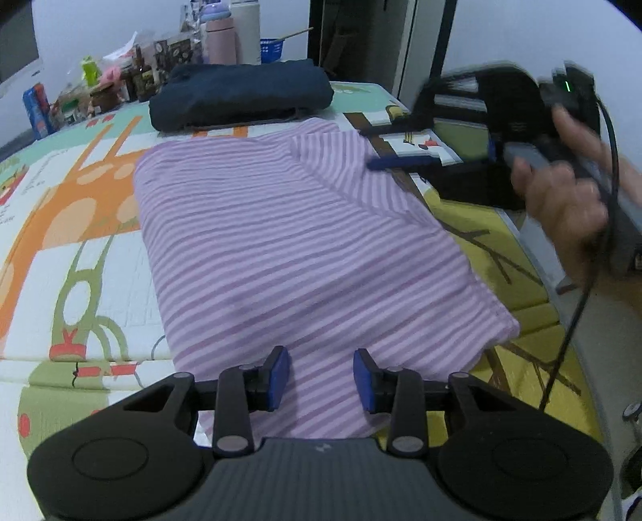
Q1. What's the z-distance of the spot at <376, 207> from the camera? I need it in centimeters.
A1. ~23 centimetres

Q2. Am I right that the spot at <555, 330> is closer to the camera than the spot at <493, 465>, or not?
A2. no

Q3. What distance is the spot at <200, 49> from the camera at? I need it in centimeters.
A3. ~54 centimetres

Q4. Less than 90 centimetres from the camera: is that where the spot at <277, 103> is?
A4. yes

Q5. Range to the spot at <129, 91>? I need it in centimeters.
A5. ~51 centimetres

